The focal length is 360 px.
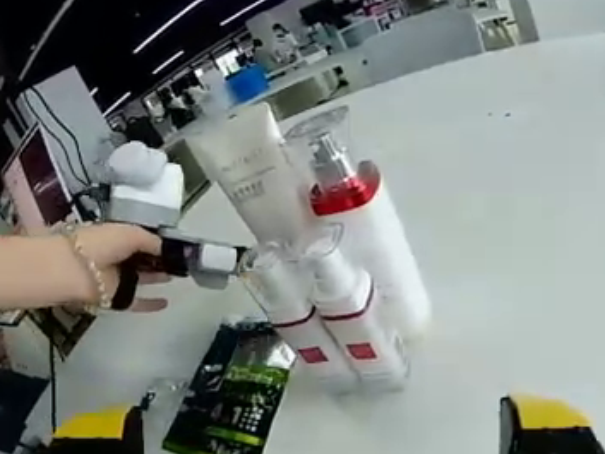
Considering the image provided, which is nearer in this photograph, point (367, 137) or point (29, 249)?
point (29, 249)

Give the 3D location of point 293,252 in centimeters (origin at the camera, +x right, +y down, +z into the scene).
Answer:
(-0.5, 1.3, 18.8)

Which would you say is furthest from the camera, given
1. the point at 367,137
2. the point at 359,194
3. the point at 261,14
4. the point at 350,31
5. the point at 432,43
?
the point at 261,14

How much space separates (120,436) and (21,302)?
0.202m

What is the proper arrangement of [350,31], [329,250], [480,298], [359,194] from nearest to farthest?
1. [329,250]
2. [359,194]
3. [480,298]
4. [350,31]

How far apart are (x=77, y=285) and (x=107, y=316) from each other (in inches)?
15.46

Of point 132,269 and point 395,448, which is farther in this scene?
point 132,269

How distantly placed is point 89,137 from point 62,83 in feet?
2.950

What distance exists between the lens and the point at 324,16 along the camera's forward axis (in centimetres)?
436.9

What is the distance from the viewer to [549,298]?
0.671 feet

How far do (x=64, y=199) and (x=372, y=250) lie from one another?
0.646m

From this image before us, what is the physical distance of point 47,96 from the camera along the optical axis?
10.628 ft

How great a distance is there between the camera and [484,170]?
37.9cm

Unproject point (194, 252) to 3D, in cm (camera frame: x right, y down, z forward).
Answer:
(-9.1, 2.1, 29.6)

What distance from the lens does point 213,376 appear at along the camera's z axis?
0.994ft

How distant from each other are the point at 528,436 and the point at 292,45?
5469 millimetres

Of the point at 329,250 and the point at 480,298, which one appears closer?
the point at 329,250

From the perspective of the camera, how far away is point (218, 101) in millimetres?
2891

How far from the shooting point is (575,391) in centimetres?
14.4

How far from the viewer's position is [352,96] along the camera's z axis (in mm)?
1061

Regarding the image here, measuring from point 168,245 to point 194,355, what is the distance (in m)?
0.131

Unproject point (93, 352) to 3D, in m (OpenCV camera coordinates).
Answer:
(-0.329, 0.189, 0.470)

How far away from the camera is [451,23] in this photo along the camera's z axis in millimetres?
970
